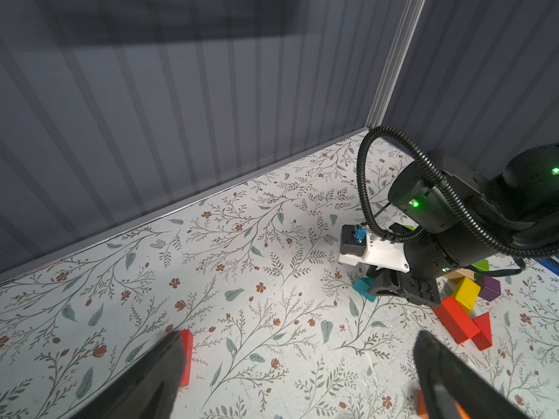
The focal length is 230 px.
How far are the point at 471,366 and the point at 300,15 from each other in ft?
2.139

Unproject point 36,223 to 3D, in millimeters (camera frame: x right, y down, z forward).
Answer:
(-395, 22, 416)

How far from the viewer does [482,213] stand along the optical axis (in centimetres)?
21.4

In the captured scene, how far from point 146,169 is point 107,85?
0.145 meters

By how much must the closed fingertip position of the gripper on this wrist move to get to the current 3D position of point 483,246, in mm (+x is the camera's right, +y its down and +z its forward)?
(204, -14, 133)

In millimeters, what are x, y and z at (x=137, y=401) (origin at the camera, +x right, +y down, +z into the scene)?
(-41, 52, 72)

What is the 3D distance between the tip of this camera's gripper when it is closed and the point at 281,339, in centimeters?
29.3

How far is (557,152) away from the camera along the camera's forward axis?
0.624 feet

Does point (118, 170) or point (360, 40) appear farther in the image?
point (360, 40)

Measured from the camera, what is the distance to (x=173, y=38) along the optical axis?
372mm

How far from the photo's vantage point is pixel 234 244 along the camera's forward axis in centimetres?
46.5

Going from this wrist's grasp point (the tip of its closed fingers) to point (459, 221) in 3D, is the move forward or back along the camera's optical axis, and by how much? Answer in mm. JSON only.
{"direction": "forward", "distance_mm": 135}

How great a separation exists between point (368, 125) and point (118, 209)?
2.629 feet

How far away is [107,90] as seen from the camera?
36.5cm

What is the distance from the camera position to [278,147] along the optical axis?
25.76 inches

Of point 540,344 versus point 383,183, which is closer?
point 540,344

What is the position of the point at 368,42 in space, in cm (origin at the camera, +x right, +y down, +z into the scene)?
(24.3, -42.3, 61.8)

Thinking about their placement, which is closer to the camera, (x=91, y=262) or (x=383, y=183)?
(x=91, y=262)

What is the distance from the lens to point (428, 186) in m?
0.223

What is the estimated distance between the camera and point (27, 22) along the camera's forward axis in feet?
0.942

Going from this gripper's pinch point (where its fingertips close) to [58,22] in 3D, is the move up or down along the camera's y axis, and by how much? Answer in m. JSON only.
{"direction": "up", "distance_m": 0.258}

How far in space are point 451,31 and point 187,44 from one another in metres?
0.642

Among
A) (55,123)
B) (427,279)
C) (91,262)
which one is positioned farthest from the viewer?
(91,262)

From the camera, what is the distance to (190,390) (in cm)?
31.3

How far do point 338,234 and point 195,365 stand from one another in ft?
1.070

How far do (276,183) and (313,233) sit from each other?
6.50 inches

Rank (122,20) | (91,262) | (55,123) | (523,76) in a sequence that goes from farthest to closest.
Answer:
(523,76), (91,262), (55,123), (122,20)
